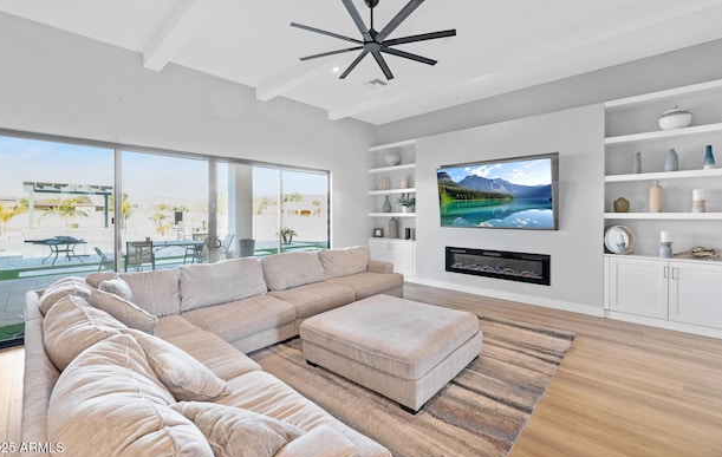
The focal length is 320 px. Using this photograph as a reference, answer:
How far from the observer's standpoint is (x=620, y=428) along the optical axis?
200cm

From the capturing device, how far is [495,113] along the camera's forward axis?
529cm

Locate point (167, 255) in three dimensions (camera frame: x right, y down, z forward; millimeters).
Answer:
(-2623, 370, 4368)

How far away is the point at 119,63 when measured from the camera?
371 centimetres

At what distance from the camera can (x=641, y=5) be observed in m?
2.94

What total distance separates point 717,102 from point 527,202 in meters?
2.18

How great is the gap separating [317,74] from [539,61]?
9.17 feet

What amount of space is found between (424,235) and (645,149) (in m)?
3.24

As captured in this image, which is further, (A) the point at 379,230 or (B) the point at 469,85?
(A) the point at 379,230

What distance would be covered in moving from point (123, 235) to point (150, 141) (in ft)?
3.93

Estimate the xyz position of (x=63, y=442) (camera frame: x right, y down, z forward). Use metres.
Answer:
(-0.66, 0.48, 0.72)

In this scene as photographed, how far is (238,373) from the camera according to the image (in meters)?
1.81

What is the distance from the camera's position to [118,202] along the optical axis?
3.84 m

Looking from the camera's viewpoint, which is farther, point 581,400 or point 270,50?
point 270,50

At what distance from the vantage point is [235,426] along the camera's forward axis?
0.91 meters

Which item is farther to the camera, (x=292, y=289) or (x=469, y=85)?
(x=469, y=85)

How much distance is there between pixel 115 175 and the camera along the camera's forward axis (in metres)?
3.83

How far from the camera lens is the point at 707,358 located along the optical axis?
2927 mm

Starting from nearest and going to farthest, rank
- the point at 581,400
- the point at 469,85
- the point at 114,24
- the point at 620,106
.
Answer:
the point at 581,400, the point at 114,24, the point at 620,106, the point at 469,85

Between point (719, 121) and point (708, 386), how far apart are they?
118 inches

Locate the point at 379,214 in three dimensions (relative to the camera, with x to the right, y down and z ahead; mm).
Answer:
(400, -295, 6758)

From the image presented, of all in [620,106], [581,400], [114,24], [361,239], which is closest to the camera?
[581,400]

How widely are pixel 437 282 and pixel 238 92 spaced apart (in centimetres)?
447
